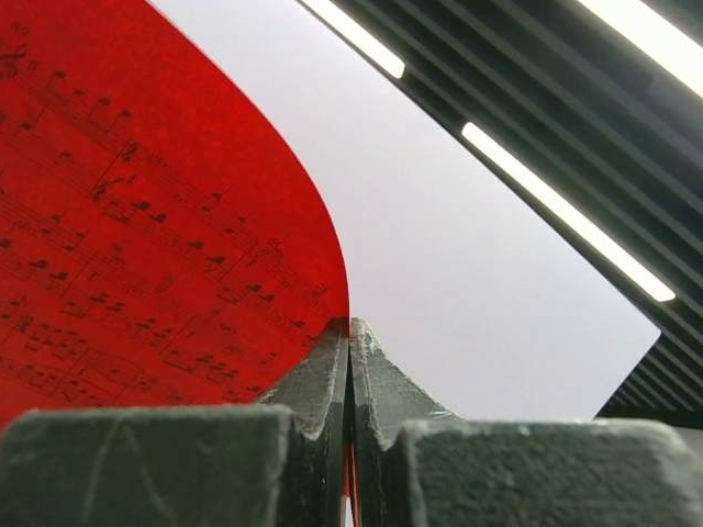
[INFO] the point at (157,68) depth value: 0.117 m
[INFO] range to the point at (175,164): 0.129 m
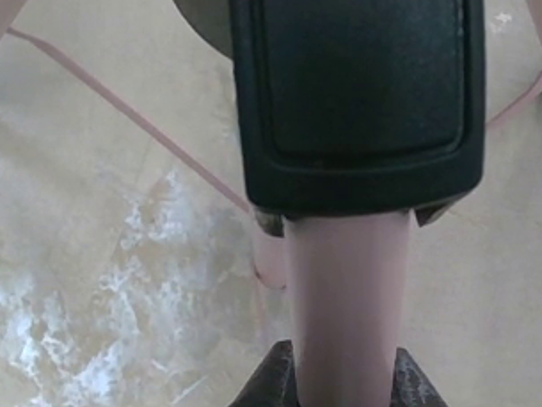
[INFO] the point at (167,93) depth value: 0.361 m
[INFO] range to the point at (0,235): 0.346 m
